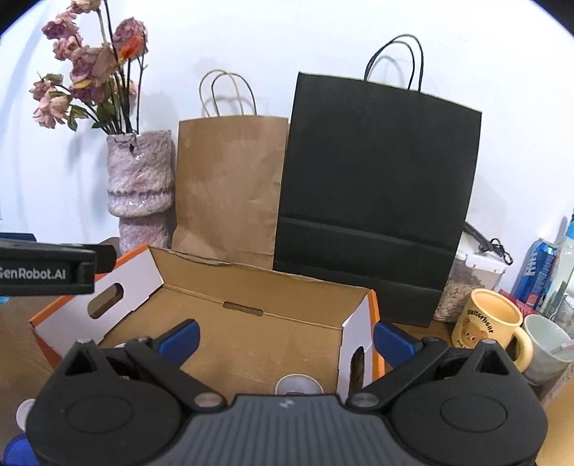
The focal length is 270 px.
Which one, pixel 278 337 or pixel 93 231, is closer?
pixel 278 337

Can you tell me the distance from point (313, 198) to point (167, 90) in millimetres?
384

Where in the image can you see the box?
(251, 287)

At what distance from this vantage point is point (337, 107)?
0.289 m

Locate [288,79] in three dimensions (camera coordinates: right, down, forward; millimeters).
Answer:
(0, -303, 374)

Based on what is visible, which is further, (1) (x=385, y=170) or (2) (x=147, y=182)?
(2) (x=147, y=182)

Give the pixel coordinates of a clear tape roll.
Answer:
[298,385]

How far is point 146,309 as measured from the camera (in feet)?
1.095

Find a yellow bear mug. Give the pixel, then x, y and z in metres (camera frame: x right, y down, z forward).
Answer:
(488,326), at (0.261, 0.089, 0.268)

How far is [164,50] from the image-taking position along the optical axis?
1.238 feet

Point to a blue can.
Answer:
(538, 272)

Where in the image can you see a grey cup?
(545, 344)

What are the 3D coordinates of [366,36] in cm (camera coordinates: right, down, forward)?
(13.1, -37.1, 31.3)

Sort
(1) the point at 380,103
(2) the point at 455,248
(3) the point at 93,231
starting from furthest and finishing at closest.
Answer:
(3) the point at 93,231
(2) the point at 455,248
(1) the point at 380,103

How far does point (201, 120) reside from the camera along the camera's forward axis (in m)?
0.389

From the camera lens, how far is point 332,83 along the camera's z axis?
279mm

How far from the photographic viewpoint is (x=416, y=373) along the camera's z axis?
0.066m

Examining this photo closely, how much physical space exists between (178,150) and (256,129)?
0.163 m

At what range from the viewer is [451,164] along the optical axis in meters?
0.277

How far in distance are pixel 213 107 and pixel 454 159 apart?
1.329ft

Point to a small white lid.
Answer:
(25, 412)

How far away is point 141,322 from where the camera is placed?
1.009ft

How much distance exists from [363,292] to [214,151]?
312 millimetres
